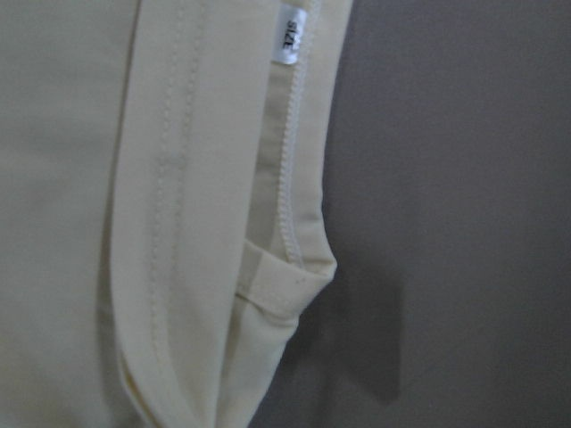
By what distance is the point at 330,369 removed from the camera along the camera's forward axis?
15.9 centimetres

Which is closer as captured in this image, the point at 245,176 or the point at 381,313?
the point at 245,176

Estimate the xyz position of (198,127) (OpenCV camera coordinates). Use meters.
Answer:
(-0.029, -0.028, 0.136)

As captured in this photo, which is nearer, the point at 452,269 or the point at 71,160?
the point at 71,160

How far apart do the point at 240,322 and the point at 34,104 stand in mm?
96

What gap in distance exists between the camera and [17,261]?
0.419 feet

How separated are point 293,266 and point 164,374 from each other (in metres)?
0.06

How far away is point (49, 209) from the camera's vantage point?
0.423 ft

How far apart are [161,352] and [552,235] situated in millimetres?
167

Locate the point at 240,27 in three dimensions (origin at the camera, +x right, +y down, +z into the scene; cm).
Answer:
(-1.5, -6.2, 13.7)

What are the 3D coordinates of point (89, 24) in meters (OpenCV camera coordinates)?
(-0.061, -0.058, 0.127)

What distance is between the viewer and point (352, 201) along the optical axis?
0.517 ft

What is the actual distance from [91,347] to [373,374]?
4.10 inches

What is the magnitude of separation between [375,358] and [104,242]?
0.11 metres

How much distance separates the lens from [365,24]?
155 millimetres

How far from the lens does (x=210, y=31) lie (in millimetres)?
135

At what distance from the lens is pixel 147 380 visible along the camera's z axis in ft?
0.44

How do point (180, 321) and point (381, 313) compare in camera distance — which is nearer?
point (180, 321)

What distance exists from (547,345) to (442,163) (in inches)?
3.80

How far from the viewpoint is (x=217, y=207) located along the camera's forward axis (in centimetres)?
13.9

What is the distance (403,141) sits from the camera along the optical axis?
16.1 centimetres
